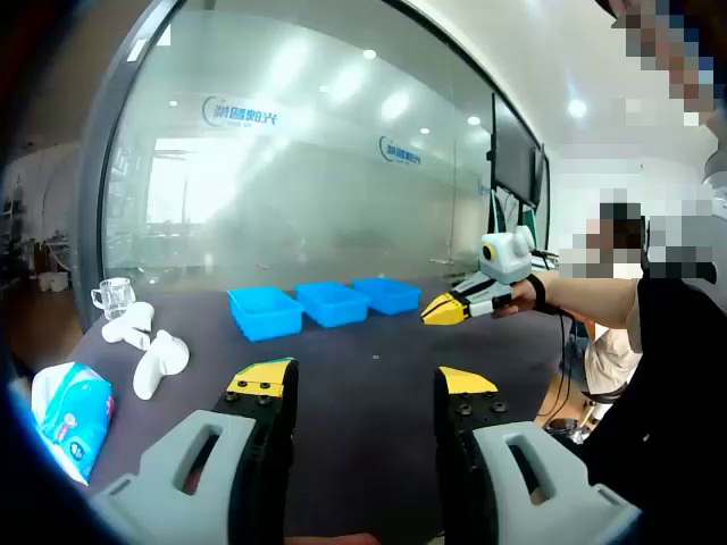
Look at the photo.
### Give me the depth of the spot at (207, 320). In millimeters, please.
Depth: 421 mm.

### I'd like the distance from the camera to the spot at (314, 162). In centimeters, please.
About 71.2 cm.

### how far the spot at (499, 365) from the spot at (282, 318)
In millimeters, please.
398 mm

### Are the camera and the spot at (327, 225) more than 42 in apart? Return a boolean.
False

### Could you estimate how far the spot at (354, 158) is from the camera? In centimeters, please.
I'd estimate 79.8 cm.

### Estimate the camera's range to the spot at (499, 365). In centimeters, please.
It's roughly 34.7 cm from the lens.

